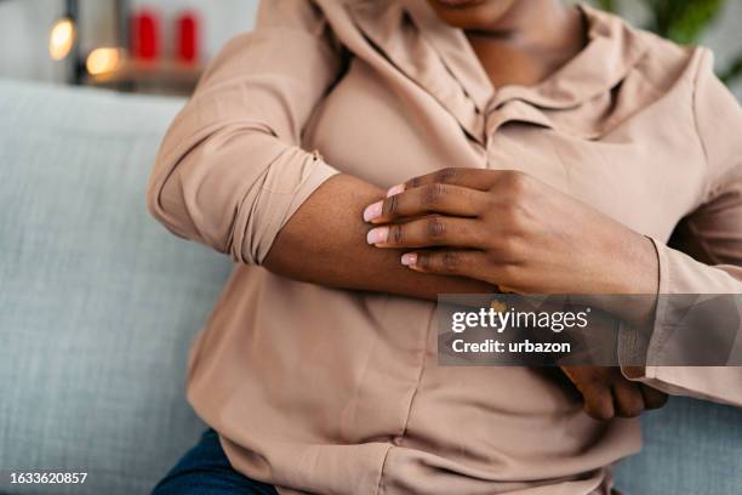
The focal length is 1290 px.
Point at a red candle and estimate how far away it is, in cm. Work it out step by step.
Location: (188, 37)
Endpoints: (188, 11), (188, 62)
Span in pixels = 62 − 11 = 51 px
True span ≈ 9.0 cm
Distance from the camera = focal length × true span ÷ span in pixels = 1290 × 9.0 ÷ 51 = 227.6 cm
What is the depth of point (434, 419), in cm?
77.9
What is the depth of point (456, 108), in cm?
82.4
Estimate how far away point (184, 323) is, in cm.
93.9
